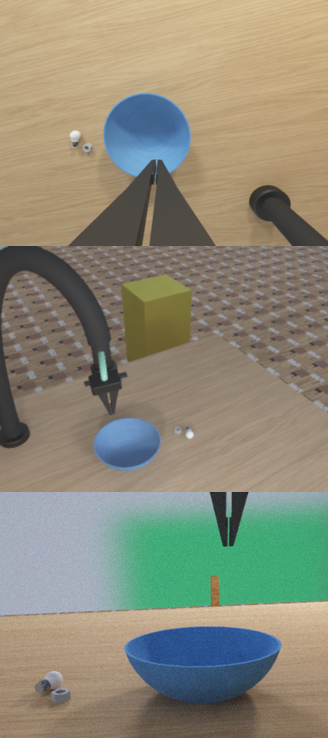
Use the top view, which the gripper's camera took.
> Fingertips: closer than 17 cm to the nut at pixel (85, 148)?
no
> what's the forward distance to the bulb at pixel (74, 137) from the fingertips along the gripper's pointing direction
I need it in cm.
15.7 cm
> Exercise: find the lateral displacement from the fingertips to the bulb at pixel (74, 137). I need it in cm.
left: 21.0 cm
